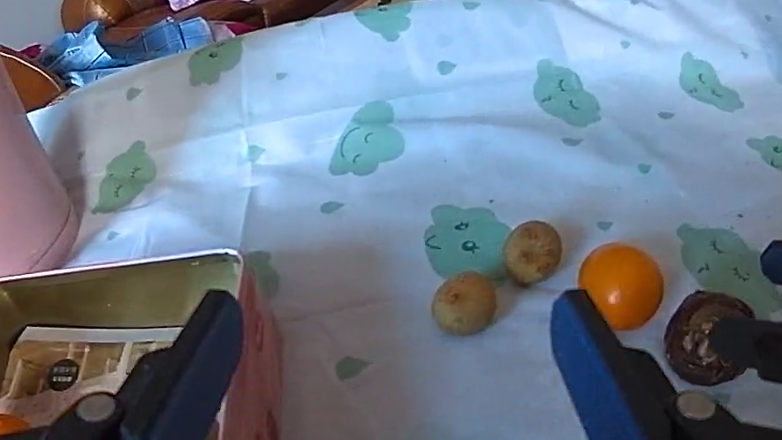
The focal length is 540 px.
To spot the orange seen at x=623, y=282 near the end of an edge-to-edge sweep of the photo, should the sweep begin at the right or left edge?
left
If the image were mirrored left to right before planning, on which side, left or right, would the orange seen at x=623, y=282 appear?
left
